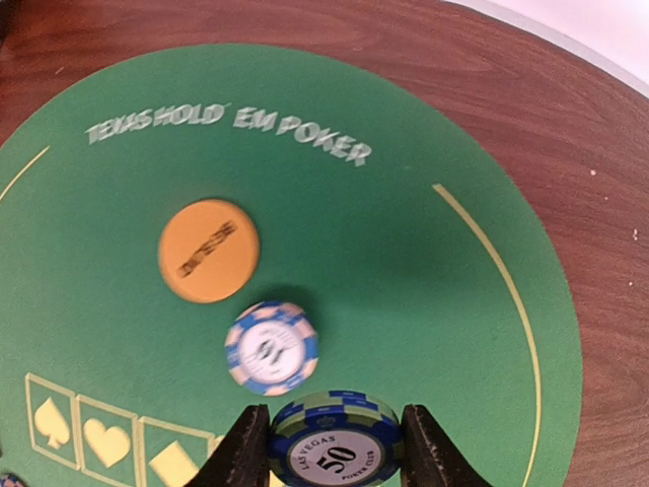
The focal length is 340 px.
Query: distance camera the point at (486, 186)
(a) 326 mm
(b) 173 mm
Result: b
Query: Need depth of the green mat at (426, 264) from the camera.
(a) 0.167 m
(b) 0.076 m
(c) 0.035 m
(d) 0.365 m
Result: a
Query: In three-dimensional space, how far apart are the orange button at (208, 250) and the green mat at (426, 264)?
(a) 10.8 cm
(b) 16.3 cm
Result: a
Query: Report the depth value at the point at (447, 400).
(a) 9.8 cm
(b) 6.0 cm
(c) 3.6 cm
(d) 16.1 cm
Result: d
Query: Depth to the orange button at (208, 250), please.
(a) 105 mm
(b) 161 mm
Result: b
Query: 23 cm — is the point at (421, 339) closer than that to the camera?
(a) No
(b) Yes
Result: b
